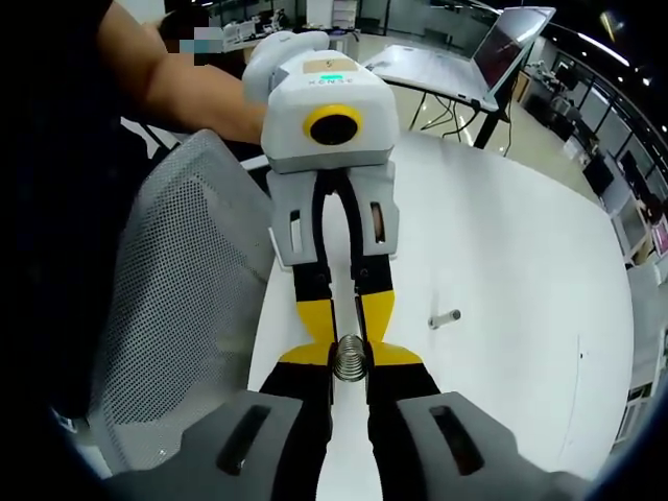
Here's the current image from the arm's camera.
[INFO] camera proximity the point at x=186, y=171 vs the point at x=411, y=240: The point at x=186, y=171.
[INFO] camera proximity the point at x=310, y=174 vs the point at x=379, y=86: The point at x=379, y=86.
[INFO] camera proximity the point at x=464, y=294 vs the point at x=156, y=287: The point at x=156, y=287.
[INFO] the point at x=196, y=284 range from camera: 0.202 m.
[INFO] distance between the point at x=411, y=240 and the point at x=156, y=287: 0.316 m.
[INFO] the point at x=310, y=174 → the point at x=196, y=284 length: 0.177 m.
